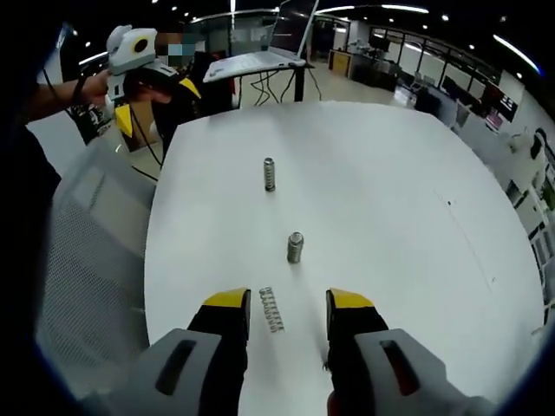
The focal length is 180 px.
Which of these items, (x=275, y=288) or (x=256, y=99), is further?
(x=256, y=99)

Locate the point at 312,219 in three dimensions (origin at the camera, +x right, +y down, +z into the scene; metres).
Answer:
(0.040, 0.011, 0.255)

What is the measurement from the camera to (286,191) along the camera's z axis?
287 mm

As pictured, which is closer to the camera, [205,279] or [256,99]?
[205,279]

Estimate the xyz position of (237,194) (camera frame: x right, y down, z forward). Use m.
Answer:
(-0.074, -0.027, 0.282)

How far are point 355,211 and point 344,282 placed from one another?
113 mm

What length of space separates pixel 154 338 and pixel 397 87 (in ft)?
18.61

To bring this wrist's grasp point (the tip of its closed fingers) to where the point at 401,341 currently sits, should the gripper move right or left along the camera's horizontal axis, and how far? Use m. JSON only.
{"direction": "right", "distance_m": 0.042}

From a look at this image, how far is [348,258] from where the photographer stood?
22.0 centimetres

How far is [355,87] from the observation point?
122.19 inches

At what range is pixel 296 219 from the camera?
255 mm

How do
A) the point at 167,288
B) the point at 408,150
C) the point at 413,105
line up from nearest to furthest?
1. the point at 167,288
2. the point at 408,150
3. the point at 413,105

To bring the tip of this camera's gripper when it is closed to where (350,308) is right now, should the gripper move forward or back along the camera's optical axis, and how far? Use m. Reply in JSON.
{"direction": "back", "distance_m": 0.044}

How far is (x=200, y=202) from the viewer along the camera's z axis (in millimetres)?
273

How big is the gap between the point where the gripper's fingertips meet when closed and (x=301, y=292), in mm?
79

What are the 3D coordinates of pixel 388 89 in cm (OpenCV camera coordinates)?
(270.4, -318.3, 342.7)

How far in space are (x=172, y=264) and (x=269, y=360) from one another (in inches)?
6.85

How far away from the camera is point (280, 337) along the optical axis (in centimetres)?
16.5

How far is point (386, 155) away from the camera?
1.166 ft

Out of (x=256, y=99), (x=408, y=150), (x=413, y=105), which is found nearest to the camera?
(x=408, y=150)

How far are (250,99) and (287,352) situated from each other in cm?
272.6

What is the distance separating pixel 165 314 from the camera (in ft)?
0.56

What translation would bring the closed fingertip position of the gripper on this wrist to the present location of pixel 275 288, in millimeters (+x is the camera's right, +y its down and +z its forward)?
(-14, 27, 74)

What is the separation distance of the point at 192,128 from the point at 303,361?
0.55 m

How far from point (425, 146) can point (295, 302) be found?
0.56 metres

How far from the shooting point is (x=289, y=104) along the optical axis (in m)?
0.50

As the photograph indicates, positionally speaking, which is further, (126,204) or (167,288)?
(126,204)
